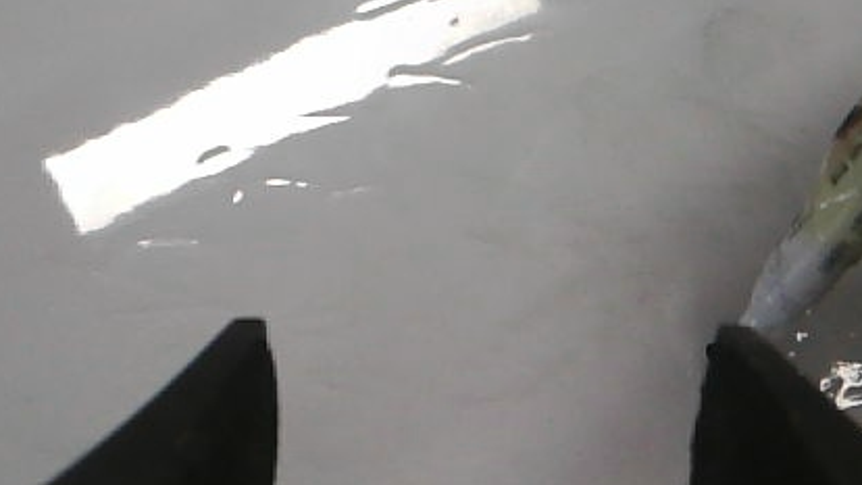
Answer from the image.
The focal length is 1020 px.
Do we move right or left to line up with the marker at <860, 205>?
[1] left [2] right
2
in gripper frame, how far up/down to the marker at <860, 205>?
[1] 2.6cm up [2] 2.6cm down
2
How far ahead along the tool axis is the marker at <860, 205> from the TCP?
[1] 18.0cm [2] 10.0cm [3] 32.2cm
2
